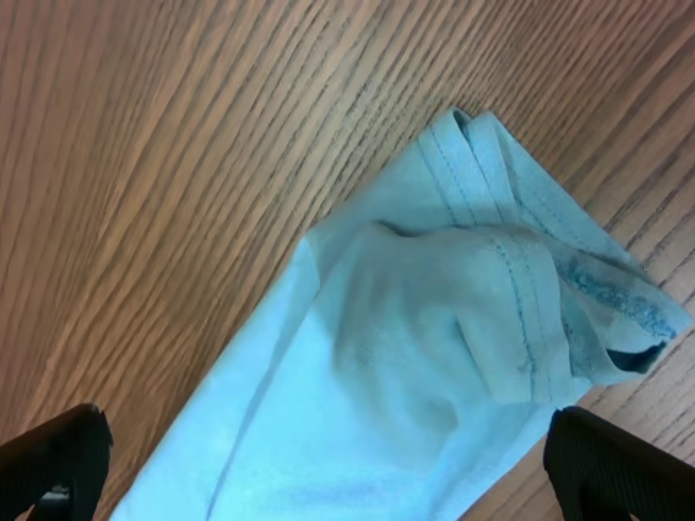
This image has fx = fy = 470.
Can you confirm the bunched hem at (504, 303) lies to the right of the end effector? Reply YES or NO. YES
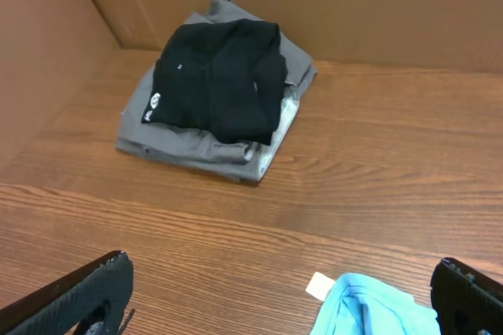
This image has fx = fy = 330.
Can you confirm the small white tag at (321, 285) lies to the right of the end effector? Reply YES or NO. YES
